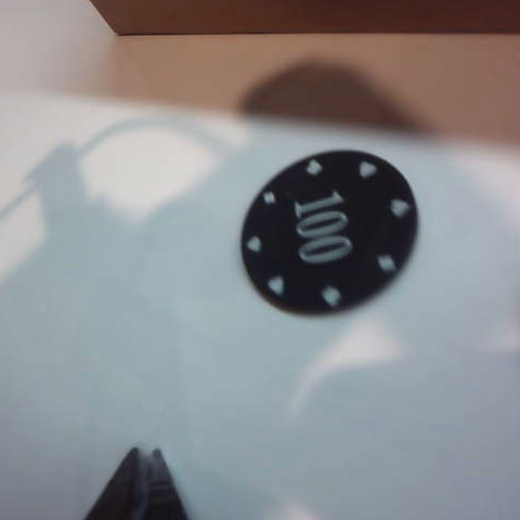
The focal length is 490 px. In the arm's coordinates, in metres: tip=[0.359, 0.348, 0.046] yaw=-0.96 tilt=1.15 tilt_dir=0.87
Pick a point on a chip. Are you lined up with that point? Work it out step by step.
Chip: pixel (328, 230)
Spot straight below the gripper: (181, 460)
Offset right in the picture: about 0.038 m
Offset up in the picture: about 0.045 m
Picture right, in the arm's axes = (cos(yaw), sin(yaw)) = (cos(-0.96), sin(-0.96)) = (0.574, -0.819)
Picture up, in the arm's axes = (-sin(yaw), cos(yaw)) = (0.819, 0.574)
Move = offset right * picture right + offset up * picture up = 0.038 * (0.574, -0.819) + 0.045 * (0.819, 0.574) = (0.059, -0.005) m
New position = tip + move = (0.359, 0.348) + (0.059, -0.005) = (0.418, 0.343) m
Length of the move = sqrt(0.059^2 + (-0.005)^2) = 0.059 m
Lined up (within 0.02 m)? 0.059 >= 0.02, so no
